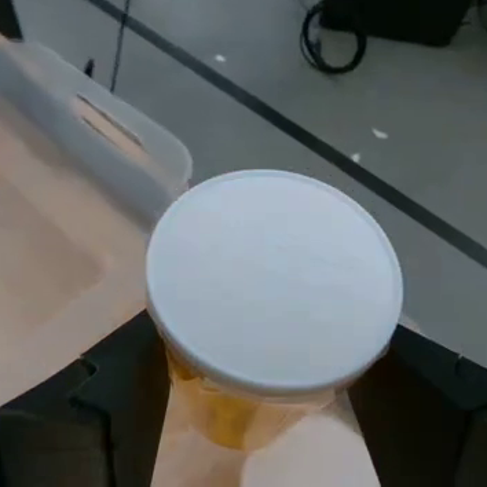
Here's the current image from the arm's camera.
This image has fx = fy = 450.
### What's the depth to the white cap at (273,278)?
0.08 m

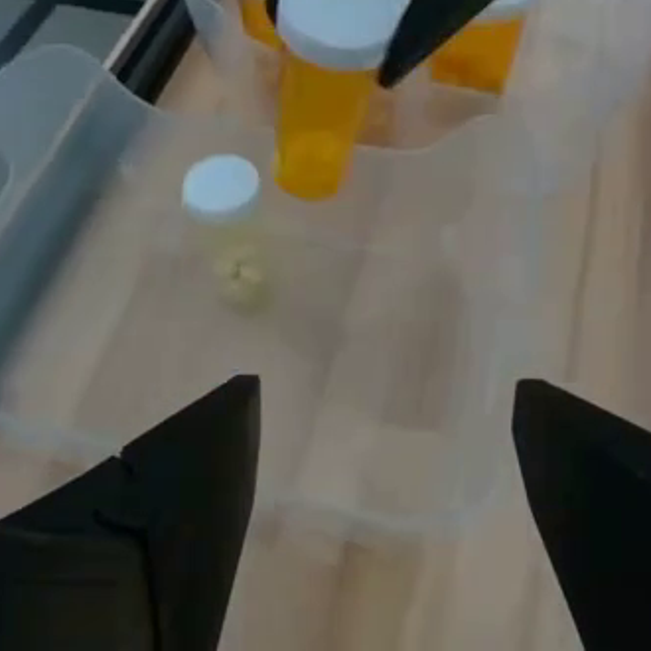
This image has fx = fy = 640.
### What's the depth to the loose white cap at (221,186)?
0.22 m

